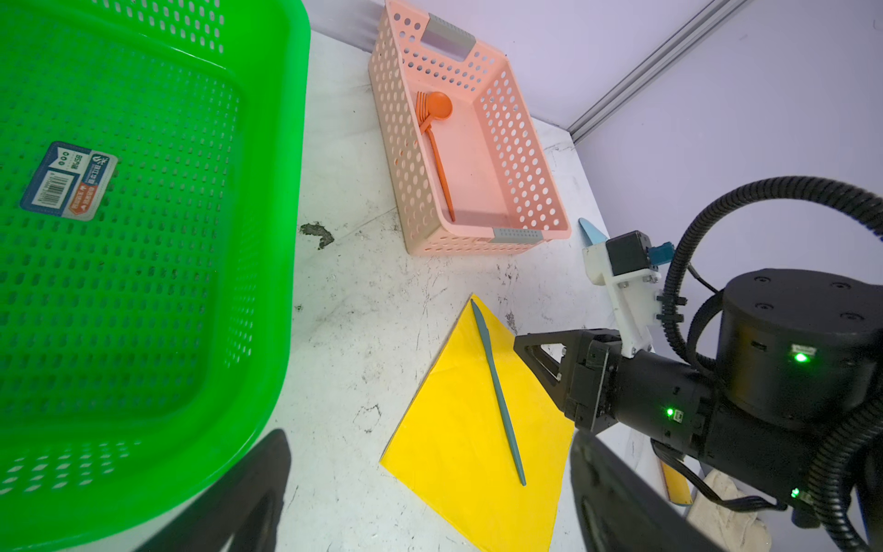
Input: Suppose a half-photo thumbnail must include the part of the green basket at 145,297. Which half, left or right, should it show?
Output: Left.
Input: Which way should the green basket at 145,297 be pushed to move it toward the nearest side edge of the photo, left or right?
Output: Left.
